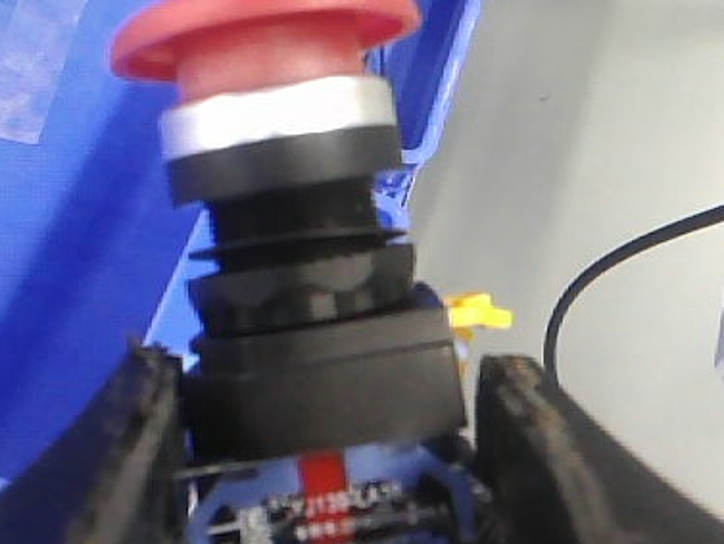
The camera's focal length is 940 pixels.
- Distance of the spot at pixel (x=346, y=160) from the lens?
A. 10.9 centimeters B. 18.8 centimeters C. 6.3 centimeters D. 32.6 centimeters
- A
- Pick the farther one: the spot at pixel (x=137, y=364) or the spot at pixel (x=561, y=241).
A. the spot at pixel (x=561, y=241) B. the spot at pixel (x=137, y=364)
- A
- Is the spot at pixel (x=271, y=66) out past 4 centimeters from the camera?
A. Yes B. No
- A
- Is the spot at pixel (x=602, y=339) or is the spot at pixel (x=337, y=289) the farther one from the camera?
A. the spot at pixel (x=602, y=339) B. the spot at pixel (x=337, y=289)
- A
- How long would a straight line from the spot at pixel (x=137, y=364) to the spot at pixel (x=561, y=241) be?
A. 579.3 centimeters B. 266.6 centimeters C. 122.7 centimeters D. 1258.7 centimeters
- C
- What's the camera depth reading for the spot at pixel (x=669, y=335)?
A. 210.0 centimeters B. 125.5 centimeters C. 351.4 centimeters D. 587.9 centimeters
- B
